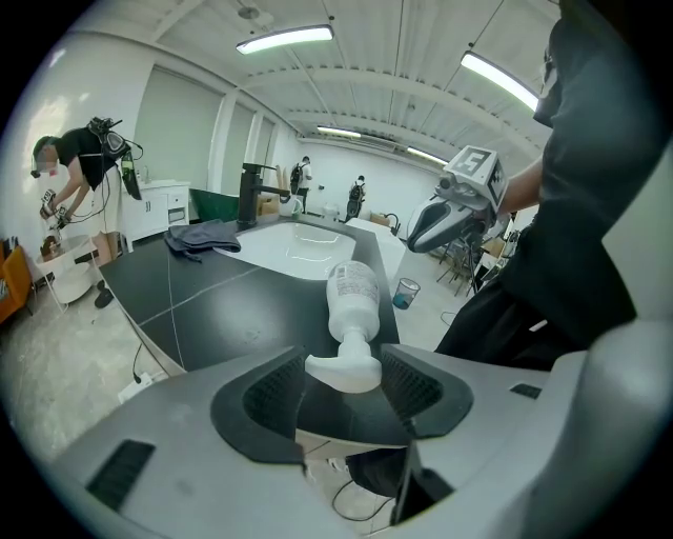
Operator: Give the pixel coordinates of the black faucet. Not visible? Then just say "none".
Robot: (252, 191)
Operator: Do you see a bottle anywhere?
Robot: Yes.
